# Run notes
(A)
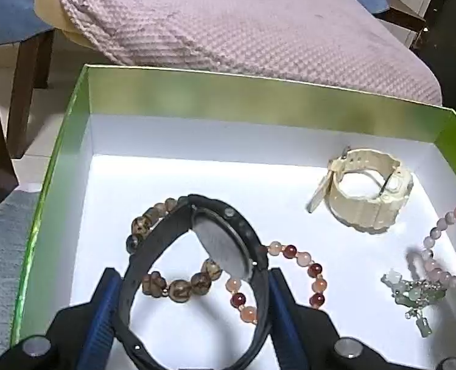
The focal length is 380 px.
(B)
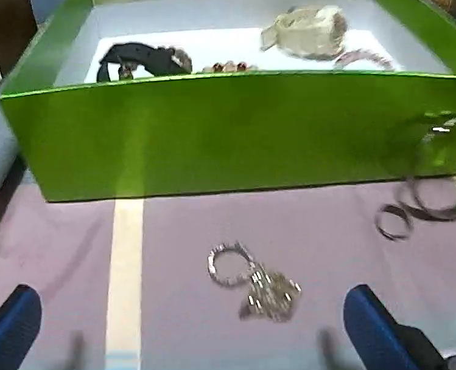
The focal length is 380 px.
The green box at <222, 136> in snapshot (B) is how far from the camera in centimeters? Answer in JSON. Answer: {"value_cm": 16.8}
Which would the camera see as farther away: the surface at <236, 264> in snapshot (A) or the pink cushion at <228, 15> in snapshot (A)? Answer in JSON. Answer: {"value": "pink cushion at <228, 15> in snapshot (A)"}
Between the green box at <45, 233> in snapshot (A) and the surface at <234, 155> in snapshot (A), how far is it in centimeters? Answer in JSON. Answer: {"value_cm": 15.5}
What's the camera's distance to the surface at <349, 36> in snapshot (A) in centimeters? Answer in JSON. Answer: {"value_cm": 29.8}
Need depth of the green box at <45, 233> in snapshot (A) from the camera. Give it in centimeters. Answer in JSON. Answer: {"value_cm": 12.9}
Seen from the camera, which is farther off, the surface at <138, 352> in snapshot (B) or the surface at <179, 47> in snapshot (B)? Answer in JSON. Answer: {"value": "surface at <179, 47> in snapshot (B)"}
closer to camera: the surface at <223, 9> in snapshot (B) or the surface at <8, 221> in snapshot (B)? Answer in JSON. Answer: {"value": "surface at <8, 221> in snapshot (B)"}
